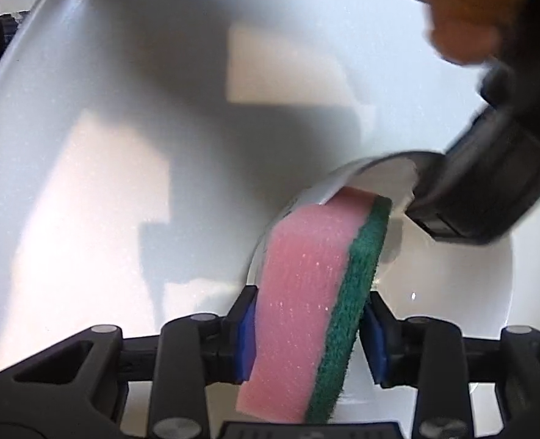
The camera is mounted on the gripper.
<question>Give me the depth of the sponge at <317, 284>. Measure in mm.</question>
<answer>119 mm</answer>
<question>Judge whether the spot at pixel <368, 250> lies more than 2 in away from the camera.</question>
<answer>yes</answer>
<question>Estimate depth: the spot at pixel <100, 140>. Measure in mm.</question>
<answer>218 mm</answer>
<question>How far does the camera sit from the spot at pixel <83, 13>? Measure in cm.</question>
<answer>20.3 cm</answer>
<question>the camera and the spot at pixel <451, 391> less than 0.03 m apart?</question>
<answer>no</answer>
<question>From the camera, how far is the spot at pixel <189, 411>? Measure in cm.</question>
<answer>6.6 cm</answer>
